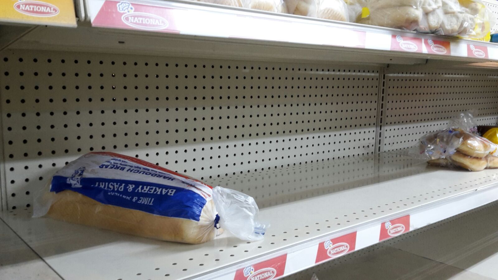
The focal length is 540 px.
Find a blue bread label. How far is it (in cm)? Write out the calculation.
Position in the image: (134, 189)
Endpoints: (56, 174), (205, 203)
Span in the image = sqrt((205 - 56)**2 + (203 - 174)**2) = 152 px
Physical span ~ 23.2 cm
Depth = focal length * physical span / span in the image = 540 * 23.2 / 152 = 82.4 cm
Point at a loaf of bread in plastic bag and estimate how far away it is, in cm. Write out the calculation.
Position in the image: (133, 220)
Endpoints: (49, 206), (220, 233)
Span in the image = sqrt((220 - 49)**2 + (233 - 206)**2) = 173 px
Physical span ~ 26.3 cm
Depth = focal length * physical span / span in the image = 540 * 26.3 / 173 = 82.1 cm
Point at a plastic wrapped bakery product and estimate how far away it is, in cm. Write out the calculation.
Position in the image: (145, 200)
Endpoints: (47, 184), (264, 226)
Span in the image = sqrt((264 - 47)**2 + (226 - 184)**2) = 221 px
Physical span ~ 33.9 cm
Depth = focal length * physical span / span in the image = 540 * 33.9 / 221 = 82.8 cm
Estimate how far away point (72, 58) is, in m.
0.966
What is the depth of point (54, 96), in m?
0.953
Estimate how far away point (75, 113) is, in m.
0.980
